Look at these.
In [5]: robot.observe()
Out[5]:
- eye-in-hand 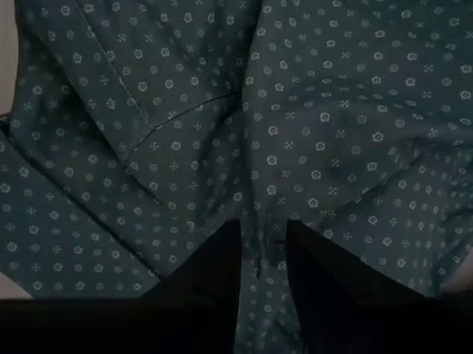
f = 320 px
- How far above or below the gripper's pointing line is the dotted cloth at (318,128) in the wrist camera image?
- 2.8 centimeters up.
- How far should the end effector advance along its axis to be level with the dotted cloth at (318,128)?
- 5.1 centimeters.
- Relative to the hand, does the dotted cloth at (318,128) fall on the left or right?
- Right.
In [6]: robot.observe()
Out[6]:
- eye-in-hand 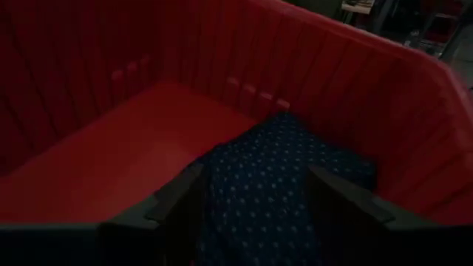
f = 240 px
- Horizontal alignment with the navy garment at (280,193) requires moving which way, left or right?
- Right.
